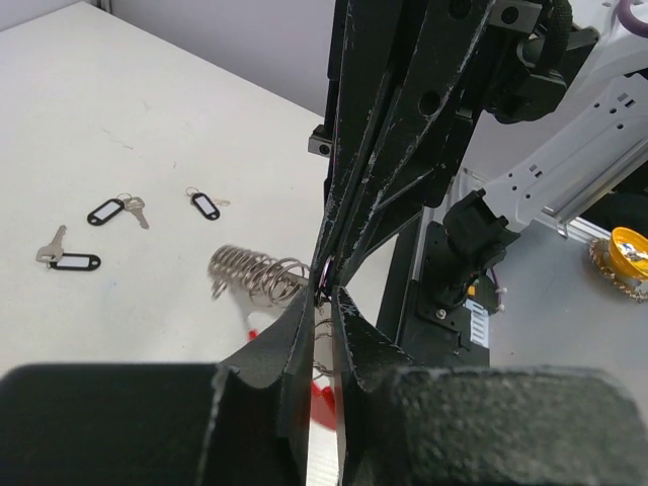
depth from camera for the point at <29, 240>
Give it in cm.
43.2
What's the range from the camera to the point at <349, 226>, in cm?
15.3
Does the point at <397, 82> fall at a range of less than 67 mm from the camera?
no
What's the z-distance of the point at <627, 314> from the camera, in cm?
71.5
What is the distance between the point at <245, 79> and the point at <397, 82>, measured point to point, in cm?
68.0
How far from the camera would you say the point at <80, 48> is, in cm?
64.9
